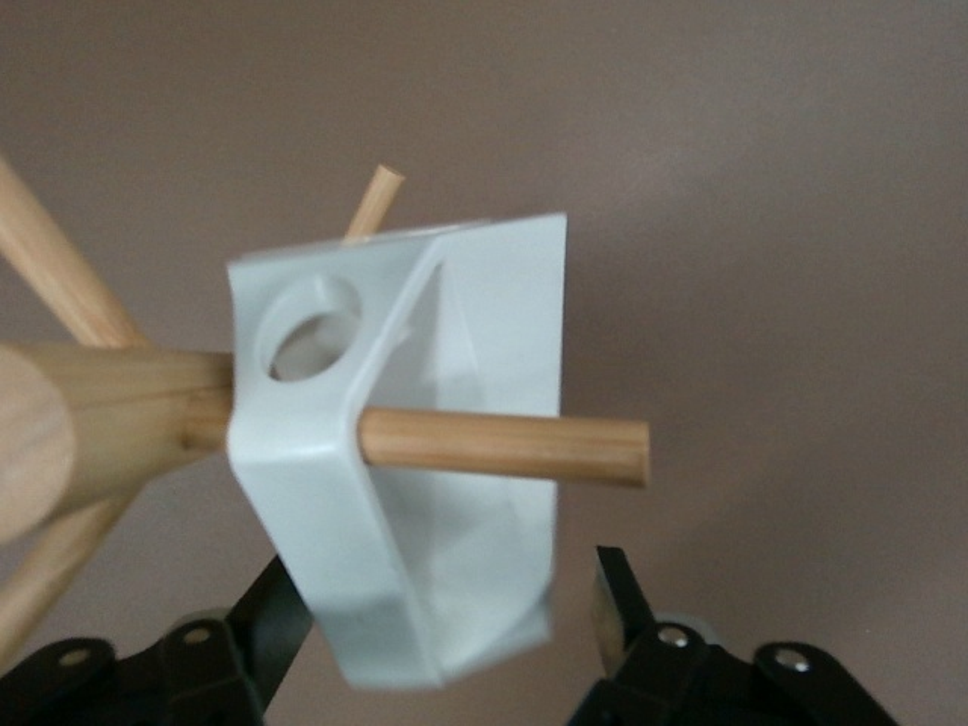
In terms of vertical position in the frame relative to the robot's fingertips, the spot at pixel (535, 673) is further down.
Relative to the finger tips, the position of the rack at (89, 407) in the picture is higher.
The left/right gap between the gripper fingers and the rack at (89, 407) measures 4 cm to the left.
